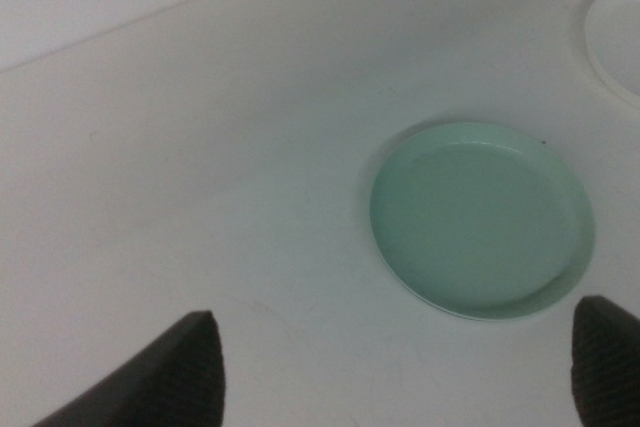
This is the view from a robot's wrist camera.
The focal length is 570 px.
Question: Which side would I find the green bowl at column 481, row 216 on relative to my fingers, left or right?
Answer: right

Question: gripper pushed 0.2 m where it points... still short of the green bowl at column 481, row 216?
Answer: yes

